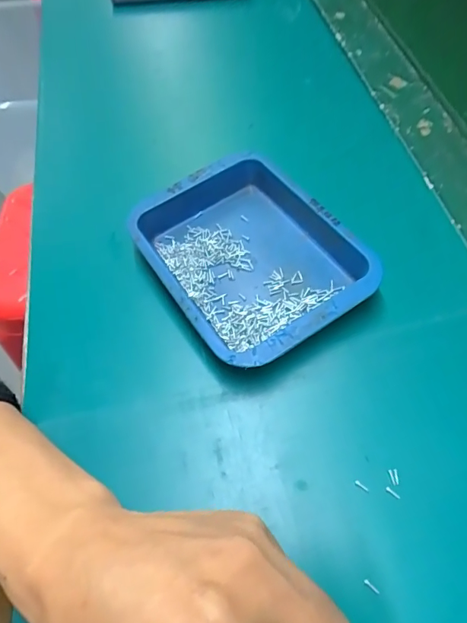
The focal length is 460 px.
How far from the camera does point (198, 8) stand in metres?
0.511

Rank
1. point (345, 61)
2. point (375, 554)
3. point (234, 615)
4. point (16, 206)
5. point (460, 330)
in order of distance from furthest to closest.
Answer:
point (16, 206), point (345, 61), point (460, 330), point (375, 554), point (234, 615)

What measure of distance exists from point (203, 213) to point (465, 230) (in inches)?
7.52

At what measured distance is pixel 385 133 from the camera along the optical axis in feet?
1.245

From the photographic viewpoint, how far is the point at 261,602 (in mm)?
137

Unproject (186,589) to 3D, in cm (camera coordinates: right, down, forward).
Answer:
(-1.4, 8.3, 13.6)

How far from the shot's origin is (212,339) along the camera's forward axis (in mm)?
272

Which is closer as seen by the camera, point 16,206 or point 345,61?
point 345,61

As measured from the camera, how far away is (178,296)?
287 millimetres

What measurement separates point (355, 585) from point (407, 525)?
0.128 feet

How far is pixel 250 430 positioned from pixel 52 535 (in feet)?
0.401

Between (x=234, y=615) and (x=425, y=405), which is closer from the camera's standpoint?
(x=234, y=615)

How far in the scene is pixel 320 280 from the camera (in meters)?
0.303

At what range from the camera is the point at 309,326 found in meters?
0.266

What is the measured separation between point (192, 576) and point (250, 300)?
0.186 m

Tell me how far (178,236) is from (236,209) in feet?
0.166

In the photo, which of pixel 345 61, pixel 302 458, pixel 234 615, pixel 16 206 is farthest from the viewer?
pixel 16 206

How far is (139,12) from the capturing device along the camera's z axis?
516mm

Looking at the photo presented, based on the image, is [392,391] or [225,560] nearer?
[225,560]

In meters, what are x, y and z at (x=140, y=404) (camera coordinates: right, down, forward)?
(-0.057, 0.057, 0.280)

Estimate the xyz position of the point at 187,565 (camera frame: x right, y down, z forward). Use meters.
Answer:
(-0.015, 0.080, 0.144)

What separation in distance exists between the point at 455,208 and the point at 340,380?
6.41 inches

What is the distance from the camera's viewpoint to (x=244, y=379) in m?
0.279
